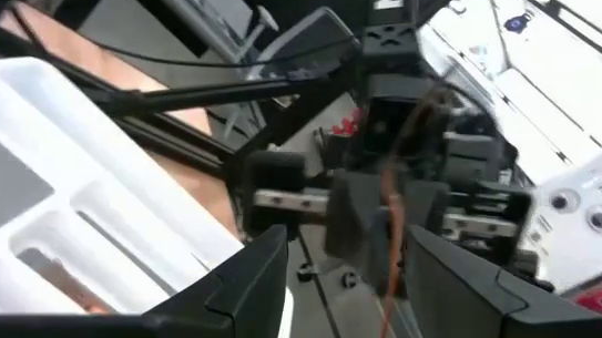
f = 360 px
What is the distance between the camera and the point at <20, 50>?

about 40.4 centimetres

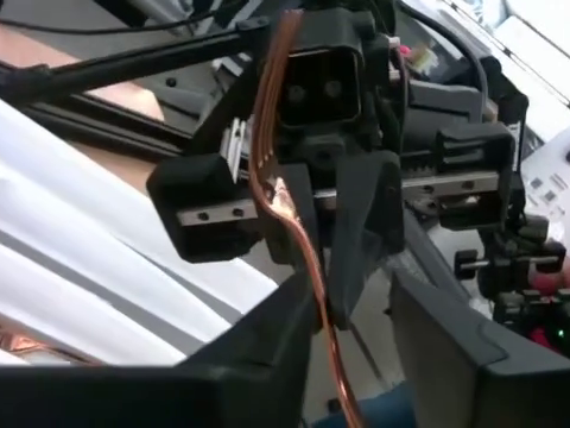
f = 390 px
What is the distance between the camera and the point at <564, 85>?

about 321.4 centimetres

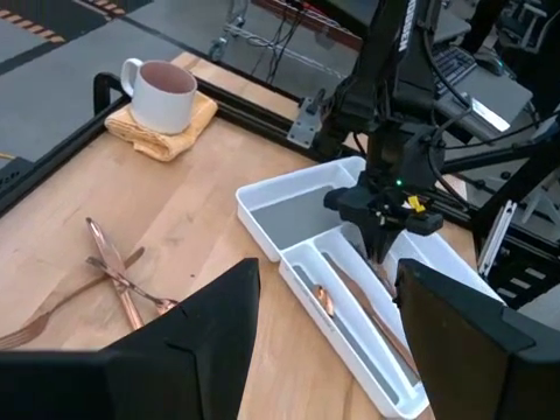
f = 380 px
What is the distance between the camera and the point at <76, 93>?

about 193.7 centimetres

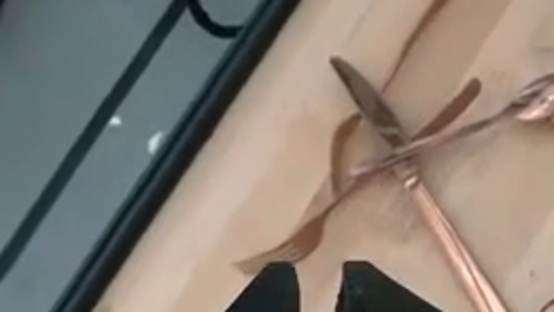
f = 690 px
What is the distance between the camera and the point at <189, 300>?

about 49.0 centimetres

